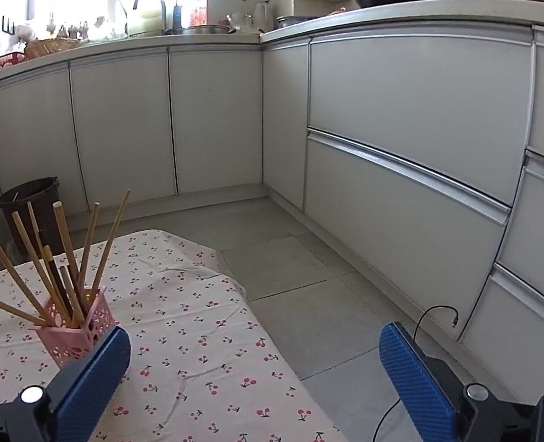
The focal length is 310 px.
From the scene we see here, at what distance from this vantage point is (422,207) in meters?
0.642

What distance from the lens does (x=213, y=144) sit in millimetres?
1303

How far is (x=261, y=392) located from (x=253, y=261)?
0.725 m

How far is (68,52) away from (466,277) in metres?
1.428

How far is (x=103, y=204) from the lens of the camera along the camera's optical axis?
1192mm

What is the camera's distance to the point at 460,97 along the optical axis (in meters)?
0.486

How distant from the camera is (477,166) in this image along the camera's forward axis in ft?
1.606

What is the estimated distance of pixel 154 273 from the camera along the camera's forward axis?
495 mm

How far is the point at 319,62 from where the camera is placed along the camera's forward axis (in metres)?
0.878

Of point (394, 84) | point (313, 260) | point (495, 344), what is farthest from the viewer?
point (313, 260)

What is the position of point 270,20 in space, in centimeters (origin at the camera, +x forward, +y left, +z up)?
(153.1, -0.7, 115.7)

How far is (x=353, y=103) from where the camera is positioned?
787 millimetres

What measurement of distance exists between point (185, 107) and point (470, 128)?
3.433ft

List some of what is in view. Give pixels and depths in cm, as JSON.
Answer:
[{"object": "pink holder", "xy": [79, 338], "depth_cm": 25.3}]

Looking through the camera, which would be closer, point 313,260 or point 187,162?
point 313,260

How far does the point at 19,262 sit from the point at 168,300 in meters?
0.833

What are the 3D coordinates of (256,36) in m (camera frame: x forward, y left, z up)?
(1.160, 0.056, 0.787)

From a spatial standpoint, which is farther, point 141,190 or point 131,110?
point 141,190
